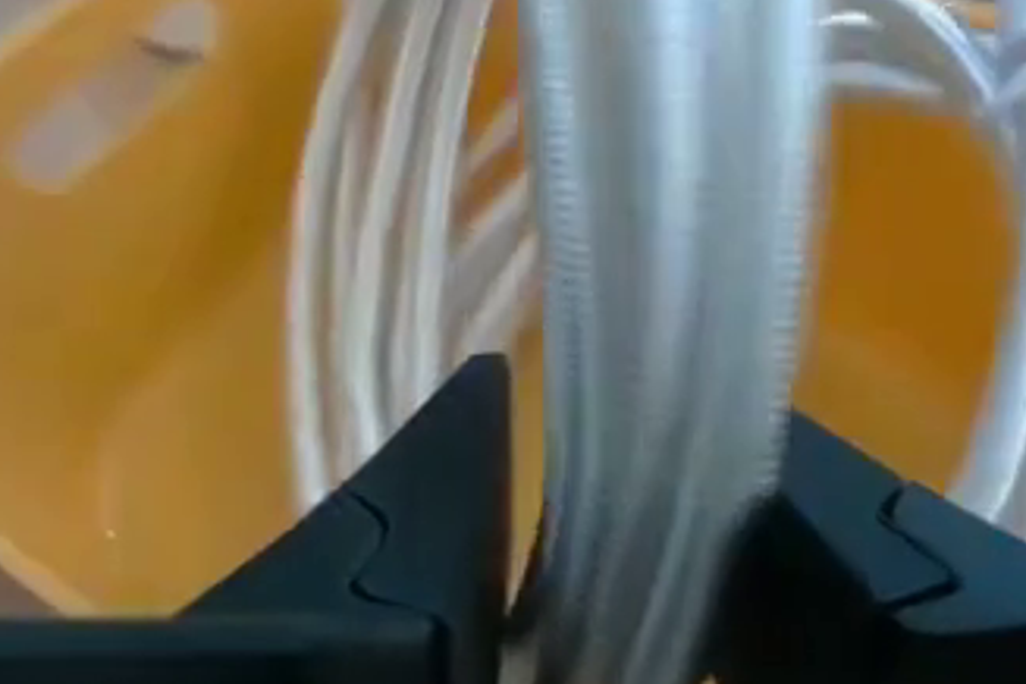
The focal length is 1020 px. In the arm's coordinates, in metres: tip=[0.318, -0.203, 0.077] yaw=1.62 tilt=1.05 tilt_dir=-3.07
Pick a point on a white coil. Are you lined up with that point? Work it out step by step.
White coil: at (663, 384)
Spot straight below the gripper: (611, 413)
Offset right in the image ≈ 0.002 m
Offset up in the image ≈ -0.016 m (as if seen from straight overhead; perspective puts the point's pixel above the landing spot)
Image right, in the arm's axes = (cos(yaw), sin(yaw)) = (cos(1.62), sin(1.62)) = (-0.049, 0.999)
Image up, in the arm's axes = (-sin(yaw), cos(yaw)) = (-0.999, -0.049)
Move = offset right × image right + offset up × image up = 0.002 × (-0.049, 0.999) + (-0.016) × (-0.999, -0.049) = (0.016, 0.003) m
New position = tip + move = (0.318, -0.203) + (0.016, 0.003) = (0.334, -0.200) m
Distance to move = √(0.016² + 0.003²) = 0.016 m
Lined up (within 0.02 m)? 0.016 < 0.02, so yes
